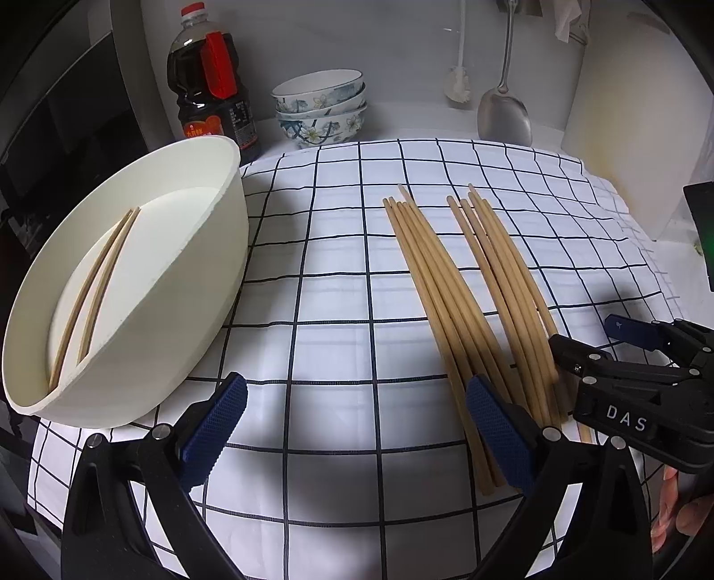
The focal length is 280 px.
- sensor-to-point at <388, 357> distance (centimeters): 15.4
- measured distance the point at <398, 409> to the point at <445, 412> (centimeters): 2.6
- Distance (the point at <388, 357>, the point at <488, 430>) (centimeters): 7.8
- estimated 3D distance, the point at <487, 246> to the point at <490, 314> (centimeters): 6.5
- more distant of the point at <490, 314> / the point at <398, 409>: point at <490, 314>
- depth to the point at <487, 246> (centimeters): 20.0
- the point at <488, 430> camera depth (centimeters): 8.3
